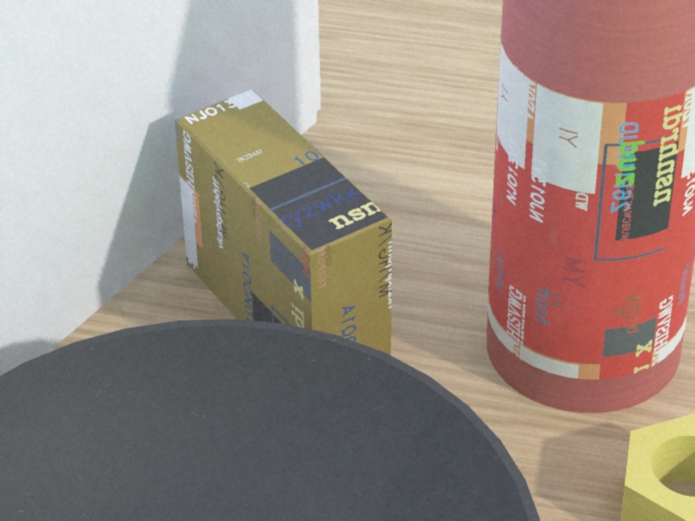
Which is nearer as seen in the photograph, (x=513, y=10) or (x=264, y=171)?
(x=513, y=10)

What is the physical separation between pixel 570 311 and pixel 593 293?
11 millimetres

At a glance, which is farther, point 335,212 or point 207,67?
point 207,67

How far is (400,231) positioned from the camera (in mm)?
695

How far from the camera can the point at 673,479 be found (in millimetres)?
603

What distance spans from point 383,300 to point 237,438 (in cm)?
6.5

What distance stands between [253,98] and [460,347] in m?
0.106

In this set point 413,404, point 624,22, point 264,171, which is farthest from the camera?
point 264,171

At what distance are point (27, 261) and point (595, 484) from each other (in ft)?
0.622

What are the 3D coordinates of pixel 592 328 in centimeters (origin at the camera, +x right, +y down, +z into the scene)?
(7.4, 2.1, 60.3)

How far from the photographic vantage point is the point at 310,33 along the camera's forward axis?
2.346 ft

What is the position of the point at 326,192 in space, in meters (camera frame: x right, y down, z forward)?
(-0.007, -0.021, 0.610)

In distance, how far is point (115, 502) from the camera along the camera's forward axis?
588mm

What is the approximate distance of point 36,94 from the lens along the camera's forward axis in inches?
23.34

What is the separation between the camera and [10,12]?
0.568 metres

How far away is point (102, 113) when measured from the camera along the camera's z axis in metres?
0.625

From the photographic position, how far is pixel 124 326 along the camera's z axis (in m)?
0.660

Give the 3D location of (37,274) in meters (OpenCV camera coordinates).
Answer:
(-0.098, 0.005, 0.629)

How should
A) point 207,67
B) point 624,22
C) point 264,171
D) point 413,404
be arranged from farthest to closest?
point 207,67
point 264,171
point 413,404
point 624,22

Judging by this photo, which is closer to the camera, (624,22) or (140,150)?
(624,22)

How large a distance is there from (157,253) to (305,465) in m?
0.124

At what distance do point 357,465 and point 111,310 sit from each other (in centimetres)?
12.2

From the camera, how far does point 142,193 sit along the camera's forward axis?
0.662 m
